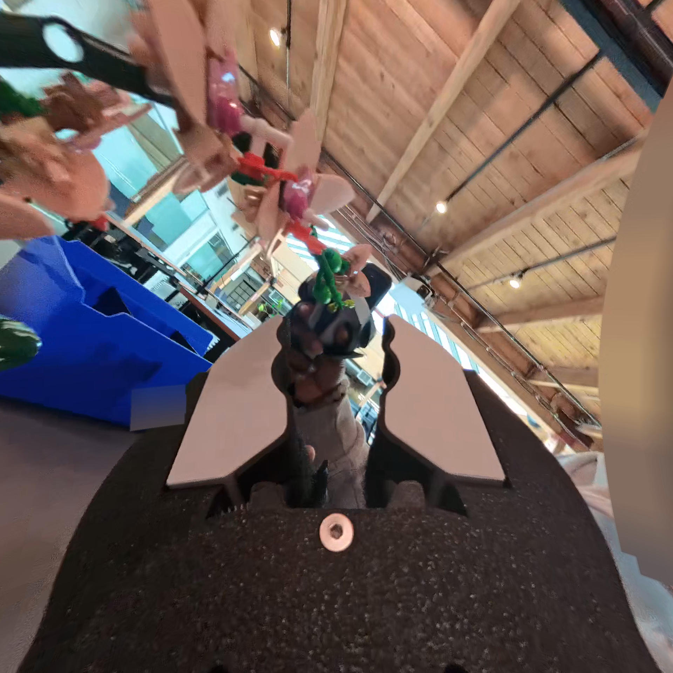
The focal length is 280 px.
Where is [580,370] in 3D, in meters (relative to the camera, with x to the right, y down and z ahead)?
(3.491, 0.484, 4.043)

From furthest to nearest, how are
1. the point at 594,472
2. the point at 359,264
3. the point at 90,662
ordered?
1. the point at 594,472
2. the point at 359,264
3. the point at 90,662

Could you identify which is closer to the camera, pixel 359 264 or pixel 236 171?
pixel 236 171

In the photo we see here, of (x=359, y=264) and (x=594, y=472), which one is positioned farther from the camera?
(x=594, y=472)

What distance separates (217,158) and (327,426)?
0.271 metres

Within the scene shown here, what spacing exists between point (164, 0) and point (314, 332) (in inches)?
8.07

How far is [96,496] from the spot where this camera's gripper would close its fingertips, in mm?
107

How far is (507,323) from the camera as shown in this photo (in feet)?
13.112

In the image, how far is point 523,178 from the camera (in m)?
2.589

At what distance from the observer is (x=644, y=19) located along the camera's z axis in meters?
1.292

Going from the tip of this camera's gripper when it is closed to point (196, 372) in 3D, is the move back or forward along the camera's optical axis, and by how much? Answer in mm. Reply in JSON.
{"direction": "forward", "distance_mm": 165}

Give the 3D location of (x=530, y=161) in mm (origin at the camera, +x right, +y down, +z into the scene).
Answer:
(1678, -1517, 2442)

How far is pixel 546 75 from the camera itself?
6.401 ft

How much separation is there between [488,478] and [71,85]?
0.418 feet

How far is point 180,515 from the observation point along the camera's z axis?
5.6 centimetres

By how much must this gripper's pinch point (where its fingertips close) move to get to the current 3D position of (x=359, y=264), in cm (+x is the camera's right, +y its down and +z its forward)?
(1.5, -3.8, 3.8)

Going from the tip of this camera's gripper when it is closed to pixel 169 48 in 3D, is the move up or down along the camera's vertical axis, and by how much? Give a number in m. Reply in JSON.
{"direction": "up", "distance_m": 0.043}

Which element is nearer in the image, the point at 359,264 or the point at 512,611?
the point at 512,611

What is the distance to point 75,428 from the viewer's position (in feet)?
0.826

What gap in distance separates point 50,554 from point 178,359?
0.530ft

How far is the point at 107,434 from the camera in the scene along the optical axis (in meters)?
0.275

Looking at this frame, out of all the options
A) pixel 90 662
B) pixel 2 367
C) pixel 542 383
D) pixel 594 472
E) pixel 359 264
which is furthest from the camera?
pixel 542 383

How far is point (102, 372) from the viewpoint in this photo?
9.74 inches

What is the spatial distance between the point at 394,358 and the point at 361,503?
0.276 metres

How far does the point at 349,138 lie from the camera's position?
3654 mm

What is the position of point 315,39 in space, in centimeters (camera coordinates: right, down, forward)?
(-22.0, -308.5, 292.9)

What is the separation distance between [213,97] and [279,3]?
4459 millimetres
